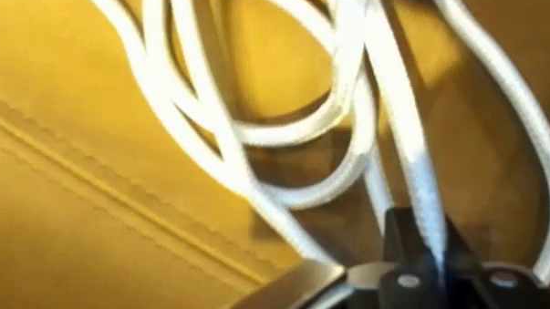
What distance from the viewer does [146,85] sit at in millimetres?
215

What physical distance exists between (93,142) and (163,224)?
0.036 meters

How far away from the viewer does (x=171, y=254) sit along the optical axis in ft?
0.718

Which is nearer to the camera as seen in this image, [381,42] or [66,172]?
[381,42]

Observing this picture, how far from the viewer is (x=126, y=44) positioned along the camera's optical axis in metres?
0.215

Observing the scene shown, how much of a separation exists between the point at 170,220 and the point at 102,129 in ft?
0.122

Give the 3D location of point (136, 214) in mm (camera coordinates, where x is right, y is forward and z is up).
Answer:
(-45, 220, -20)

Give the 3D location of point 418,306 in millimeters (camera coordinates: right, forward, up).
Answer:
(25, 115, -27)

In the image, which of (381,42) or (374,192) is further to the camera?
(374,192)

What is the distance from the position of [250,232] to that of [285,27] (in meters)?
0.068

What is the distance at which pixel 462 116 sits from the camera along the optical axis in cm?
20.2

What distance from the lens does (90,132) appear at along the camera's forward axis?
0.225 m

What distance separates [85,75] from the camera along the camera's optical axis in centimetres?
22.3

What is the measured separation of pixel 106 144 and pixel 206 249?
4.8 cm

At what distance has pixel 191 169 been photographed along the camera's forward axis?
223 millimetres

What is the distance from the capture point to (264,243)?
0.222 meters

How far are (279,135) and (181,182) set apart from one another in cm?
4.0

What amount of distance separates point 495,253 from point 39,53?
0.532ft

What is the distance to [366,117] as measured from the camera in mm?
196

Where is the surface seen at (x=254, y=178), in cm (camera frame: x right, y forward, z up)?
(-0.6, 21.3, -0.8)

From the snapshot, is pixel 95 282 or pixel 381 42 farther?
pixel 95 282
